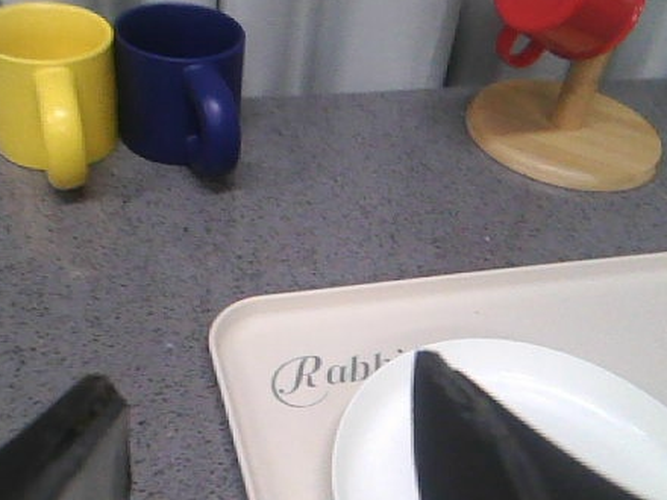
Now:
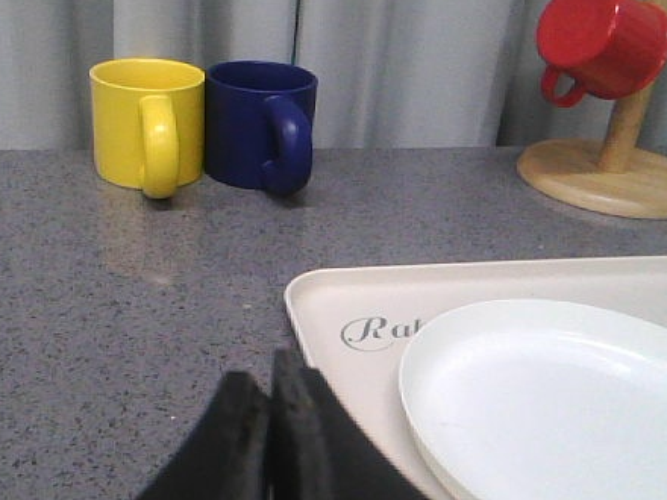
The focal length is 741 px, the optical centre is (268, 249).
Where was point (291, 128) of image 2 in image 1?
[214, 107]
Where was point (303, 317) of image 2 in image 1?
[229, 365]
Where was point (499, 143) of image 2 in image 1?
[448, 81]
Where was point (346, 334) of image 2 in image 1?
[277, 382]
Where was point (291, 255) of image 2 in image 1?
[219, 265]
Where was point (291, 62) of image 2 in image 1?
[216, 1]
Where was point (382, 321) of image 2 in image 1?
[317, 362]
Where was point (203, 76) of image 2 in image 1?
[111, 34]
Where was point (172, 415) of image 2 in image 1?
out of view
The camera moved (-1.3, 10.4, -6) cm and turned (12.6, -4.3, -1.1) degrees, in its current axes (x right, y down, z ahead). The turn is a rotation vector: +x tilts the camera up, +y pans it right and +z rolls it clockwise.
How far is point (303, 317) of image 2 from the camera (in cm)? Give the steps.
In image 1: (229, 365)
Lens distortion: small
Without the rotation = (229, 365) rotated by (-12.6, 4.3, 1.1) degrees = (280, 540)
Shift in y = 540 - 317 = 223 px
Pixels from centre = 540 - 249 = 291 px
Depth = (focal length * move down - pixels from centre * move ahead) / shift = (741 * 10.4 - 291 * (-6)) / 223 = (7706.4 - (-1746)) / 223 = 9452.4 / 223 = 42.4 cm
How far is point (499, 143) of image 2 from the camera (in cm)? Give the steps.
In image 1: (448, 81)
Lens distortion: small
Without the rotation = (448, 81) rotated by (-12.6, 4.3, 1.1) degrees = (505, 249)
Shift in y = 249 - 143 = 106 px
Pixels from centre = 249 - 249 = 0 px
Depth = (focal length * move down - pixels from centre * move ahead) / shift = (741 * 10.4 - 0 * (-6)) / 106 = (7706.4 - 0) / 106 = 7706.4 / 106 = 72.7 cm
